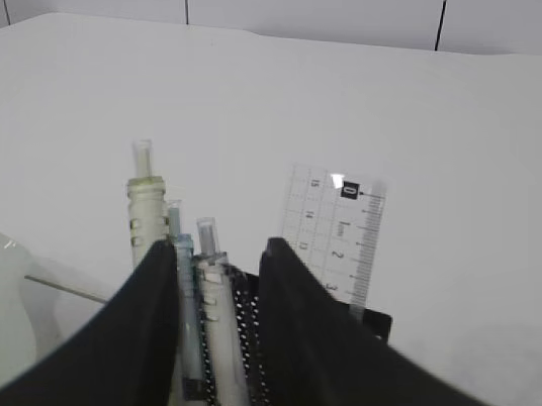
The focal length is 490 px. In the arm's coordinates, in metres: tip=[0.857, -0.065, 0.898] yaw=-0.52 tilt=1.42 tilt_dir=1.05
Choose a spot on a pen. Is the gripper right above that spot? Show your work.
Pen: at (221, 316)
Where the gripper would land: (218, 380)
Gap right in the picture ≈ 0.002 m
Gap up in the picture ≈ 0.013 m
Picture right, in the arm's axes = (cos(yaw), sin(yaw)) = (cos(-0.52), sin(-0.52)) = (0.868, -0.497)
Picture up, in the arm's axes = (-sin(yaw), cos(yaw)) = (0.497, 0.868)
Move = gap right * picture right + gap up * picture up = 0.002 * (0.868, -0.497) + 0.013 * (0.497, 0.868) = (0.008, 0.010) m
New position = tip + move = (0.857, -0.065) + (0.008, 0.010) = (0.865, -0.055) m
Length of the move = sqrt(0.008^2 + 0.010^2) = 0.013 m
Lined up (within 0.02 m)? 0.013 < 0.02, so yes
